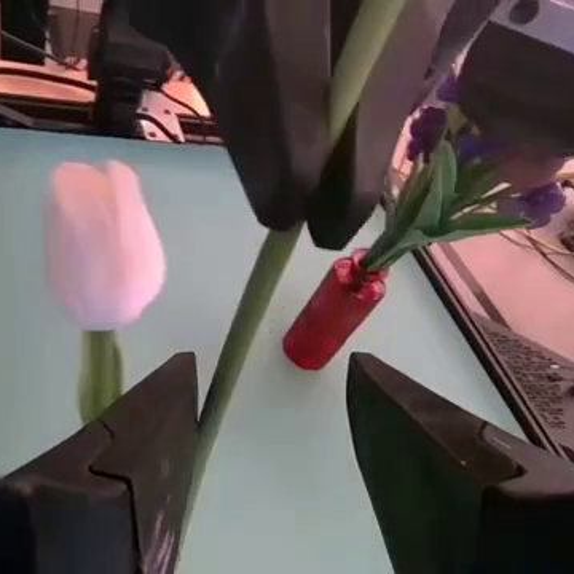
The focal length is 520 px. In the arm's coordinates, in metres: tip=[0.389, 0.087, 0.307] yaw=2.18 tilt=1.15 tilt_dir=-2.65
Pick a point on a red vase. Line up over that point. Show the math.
Red vase: at (334, 313)
Where the gripper would land: (277, 377)
Error right in the image ≈ 0.148 m
Error up in the image ≈ 0.248 m
Image right, in the arm's axes = (cos(yaw), sin(yaw)) = (cos(2.18), sin(2.18)) = (-0.572, 0.820)
Image up, in the arm's axes = (-sin(yaw), cos(yaw)) = (-0.820, -0.572)
Move = error right * image right + error up * image up = 0.148 * (-0.572, 0.820) + 0.248 * (-0.820, -0.572) = (-0.288, -0.020) m
New position = tip + move = (0.389, 0.087) + (-0.288, -0.020) = (0.101, 0.067) m
Length of the move = sqrt((-0.288)^2 + (-0.020)^2) = 0.289 m
Lined up already (within 0.02 m)? 0.289 >= 0.02, so no
